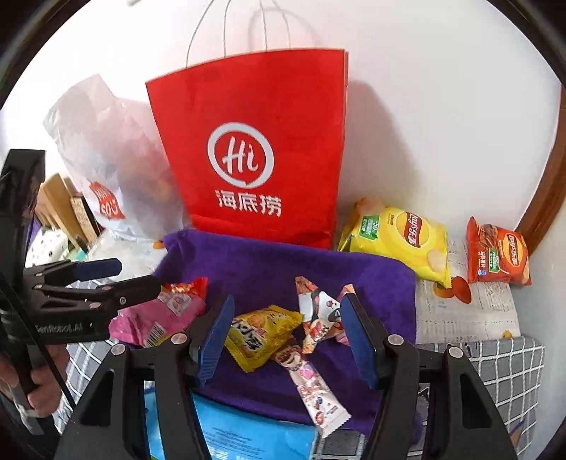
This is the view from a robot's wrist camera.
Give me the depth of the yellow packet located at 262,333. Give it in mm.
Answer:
200
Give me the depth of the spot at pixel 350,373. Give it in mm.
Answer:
196
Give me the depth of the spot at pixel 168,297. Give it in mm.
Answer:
212
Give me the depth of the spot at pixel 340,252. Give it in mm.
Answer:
285
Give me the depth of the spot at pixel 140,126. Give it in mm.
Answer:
253
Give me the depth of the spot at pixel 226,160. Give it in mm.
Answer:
238
